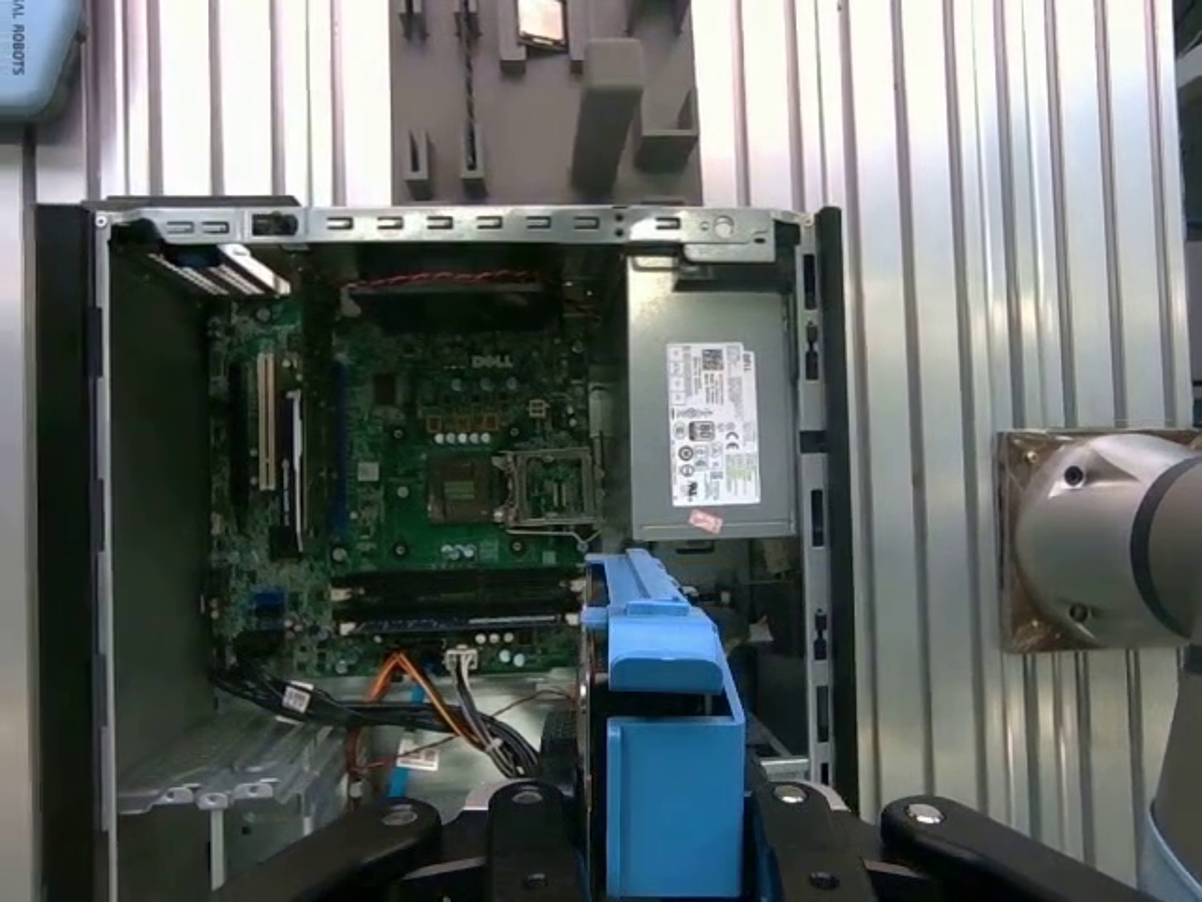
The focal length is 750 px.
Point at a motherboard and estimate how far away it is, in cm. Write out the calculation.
Position in the image: (406, 487)
Edge pixels: (213, 485), (597, 473)
Span in pixels = √((597 − 213)² + (485 − 473)²) = 384 px
True span ≈ 24.5 cm
Depth = focal length × true span / span in pixels = 750 × 24.5 / 384 = 47.9 cm
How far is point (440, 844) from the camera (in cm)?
10.7
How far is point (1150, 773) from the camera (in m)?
0.541
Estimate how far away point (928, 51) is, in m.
0.542
